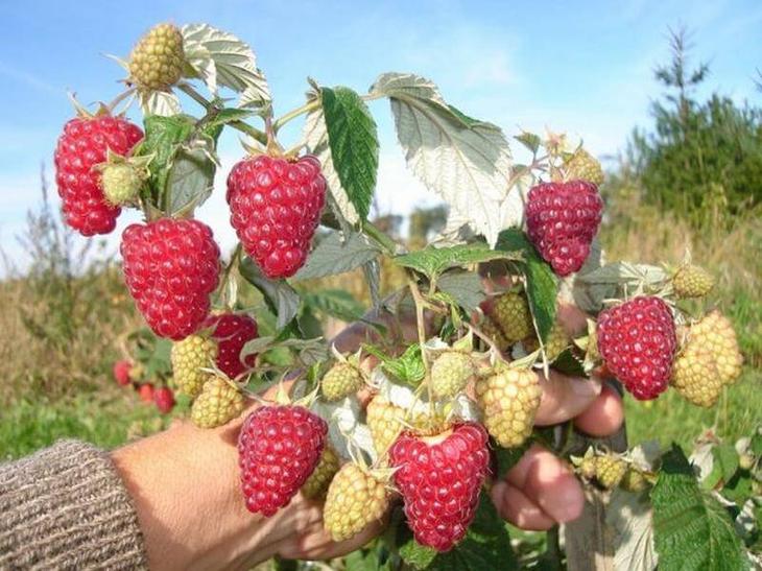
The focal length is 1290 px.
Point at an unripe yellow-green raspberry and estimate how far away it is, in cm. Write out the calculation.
Position in the image: (509, 405)
Opposite edges: (507, 447), (510, 369)
Apparent span = sqrt((510 - 507)^2 + (447 - 369)^2) = 78 px
Physical span: about 2.0 cm
Depth = focal length * physical span / apparent span = 1290 * 2.0 / 78 = 33.1 cm
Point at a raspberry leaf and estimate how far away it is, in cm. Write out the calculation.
Position in the image: (450, 150)
Opposite edges: (387, 73), (504, 225)
Apparent span = sqrt((504 - 387)^2 + (225 - 73)^2) = 192 px
Physical span: about 5.2 cm
Depth = focal length * physical span / apparent span = 1290 * 5.2 / 192 = 34.9 cm
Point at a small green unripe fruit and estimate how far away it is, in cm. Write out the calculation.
Position in the image: (158, 58)
Opposite edges: (144, 88), (172, 25)
Apparent span = sqrt((172 - 144)^2 + (88 - 25)^2) = 69 px
Physical span: about 1.7 cm
Depth = focal length * physical span / apparent span = 1290 * 1.7 / 69 = 31.8 cm
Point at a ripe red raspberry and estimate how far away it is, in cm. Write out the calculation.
Position in the image: (441, 481)
Opposite edges: (430, 546), (456, 425)
Apparent span = sqrt((456 - 430)^2 + (546 - 425)^2) = 124 px
Physical span: about 3.1 cm
Depth = focal length * physical span / apparent span = 1290 * 3.1 / 124 = 32.2 cm
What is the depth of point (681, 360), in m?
0.383
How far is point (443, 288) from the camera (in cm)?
35.4
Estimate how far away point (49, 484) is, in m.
0.382
